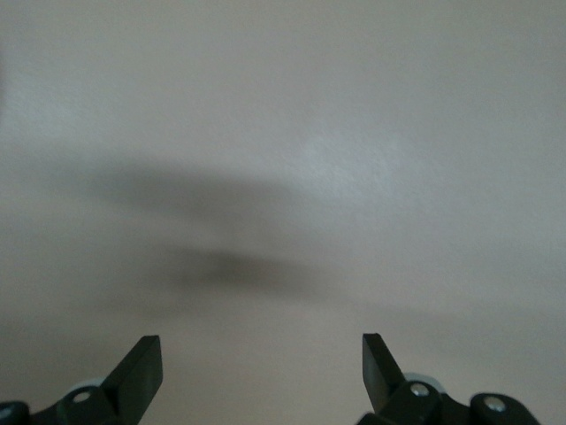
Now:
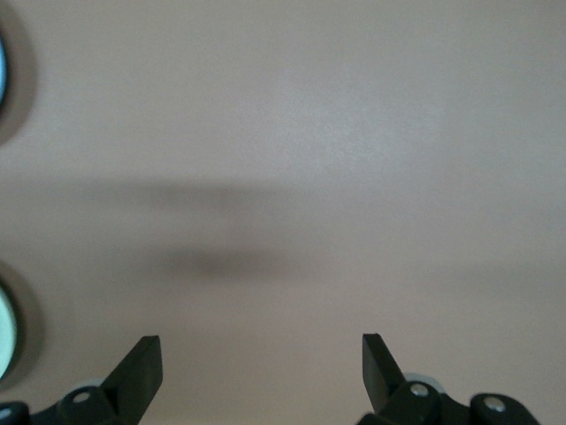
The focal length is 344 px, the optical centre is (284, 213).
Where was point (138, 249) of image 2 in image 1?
[88, 335]
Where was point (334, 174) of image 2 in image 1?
[358, 278]
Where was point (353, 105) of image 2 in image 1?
[395, 194]
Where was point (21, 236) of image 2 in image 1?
out of view
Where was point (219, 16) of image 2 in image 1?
[240, 57]
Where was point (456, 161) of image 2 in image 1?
[518, 283]
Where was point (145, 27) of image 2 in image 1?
[142, 56]
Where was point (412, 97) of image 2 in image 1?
[473, 195]
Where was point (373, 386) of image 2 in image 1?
on the gripper
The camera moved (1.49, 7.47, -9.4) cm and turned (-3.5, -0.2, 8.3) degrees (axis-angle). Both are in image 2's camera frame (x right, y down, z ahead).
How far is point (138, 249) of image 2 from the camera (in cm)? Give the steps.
Same point in image 1: (88, 335)
Lens distortion: small
Corrected for the turn = (88, 335) rotated by (3.5, 0.2, -8.3) degrees = (112, 338)
Shift in y = 338 - 249 = 89 px
Pixels from centre = 338 - 213 = 125 px
Depth = (focal length * move down - pixels from centre * move ahead) / shift = (344 * 7.47 - 125 * (-9.4)) / 89 = (2569.68 - (-1175)) / 89 = 3744.68 / 89 = 42.1 cm
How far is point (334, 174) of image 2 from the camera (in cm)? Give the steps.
Same point in image 1: (358, 278)
Lens distortion: small
Corrected for the turn = (358, 278) rotated by (3.5, 0.2, -8.3) degrees = (366, 245)
Shift in y = 245 - 174 = 71 px
Pixels from centre = 245 - 213 = 32 px
Depth = (focal length * move down - pixels from centre * move ahead) / shift = (344 * 7.47 - 32 * (-9.4)) / 71 = (2569.68 - (-300.8)) / 71 = 2870.48 / 71 = 40.4 cm
